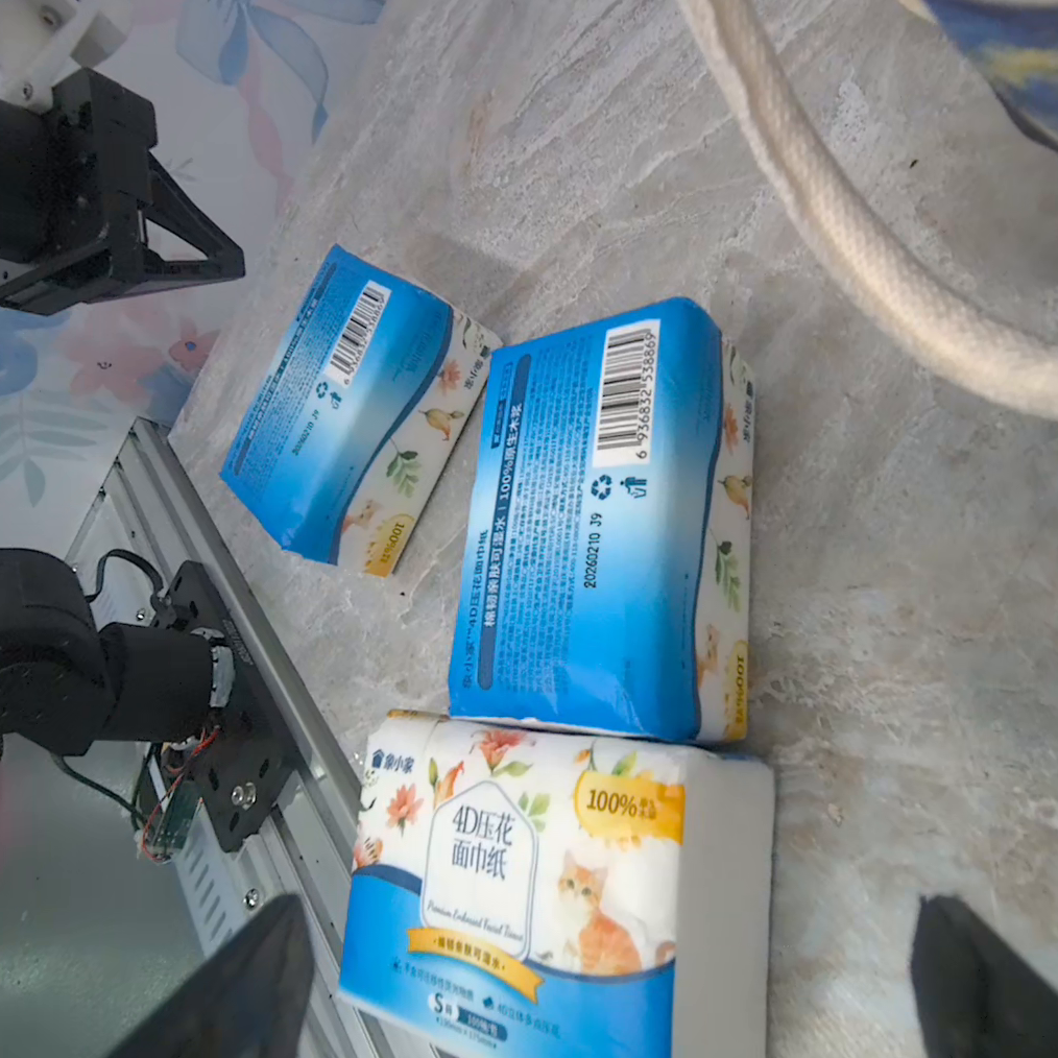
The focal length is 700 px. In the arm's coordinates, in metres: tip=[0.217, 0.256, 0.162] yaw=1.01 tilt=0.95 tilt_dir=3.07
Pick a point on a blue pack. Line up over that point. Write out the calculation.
Blue pack: at (611, 507)
Going straight down, the gripper lands at: (900, 863)
Offset right in the image ≈ -0.064 m
Offset up in the image ≈ 0.099 m
Image right, in the arm's axes = (cos(yaw), sin(yaw)) = (cos(1.01), sin(1.01)) = (0.532, 0.847)
Image up, in the arm's axes = (-sin(yaw), cos(yaw)) = (-0.847, 0.532)
Move = offset right · image right + offset up · image up = -0.064 · (0.532, 0.847) + 0.099 · (-0.847, 0.532) = (-0.118, -0.002) m
Target = tip + move = (0.217, 0.256) + (-0.118, -0.002) = (0.099, 0.254) m
Distance to move = √((-0.118)² + (-0.002)²) = 0.118 m
Already lined up (within 0.02 m)? 0.118 ≥ 0.02, so no
